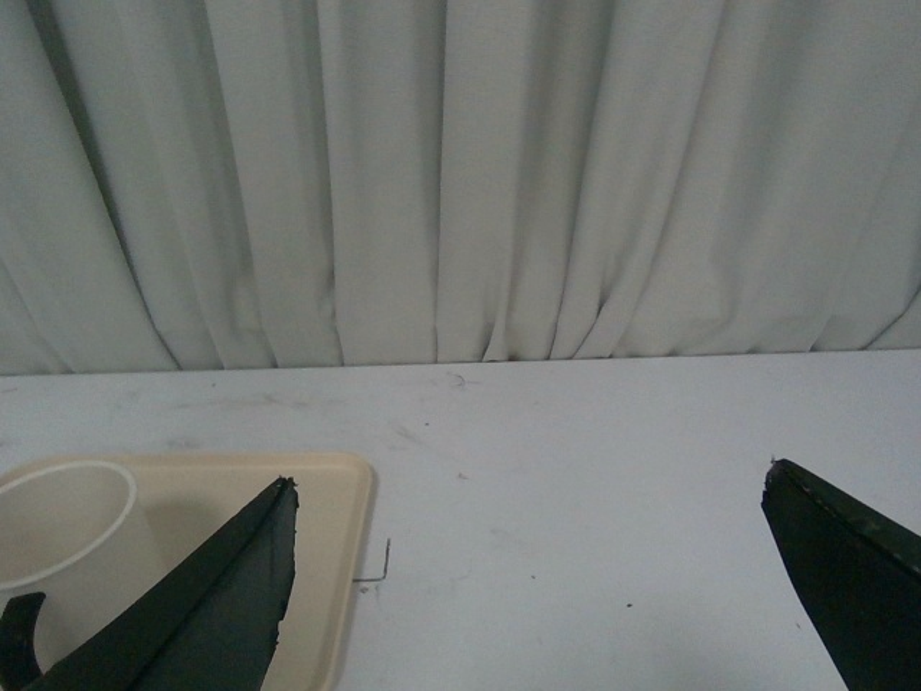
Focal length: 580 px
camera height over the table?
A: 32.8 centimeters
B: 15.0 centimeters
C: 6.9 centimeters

A

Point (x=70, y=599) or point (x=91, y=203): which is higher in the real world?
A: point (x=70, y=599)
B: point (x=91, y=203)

B

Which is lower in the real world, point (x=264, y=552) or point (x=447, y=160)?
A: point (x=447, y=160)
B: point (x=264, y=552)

A

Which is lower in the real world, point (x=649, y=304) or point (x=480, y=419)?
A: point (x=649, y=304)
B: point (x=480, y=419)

B

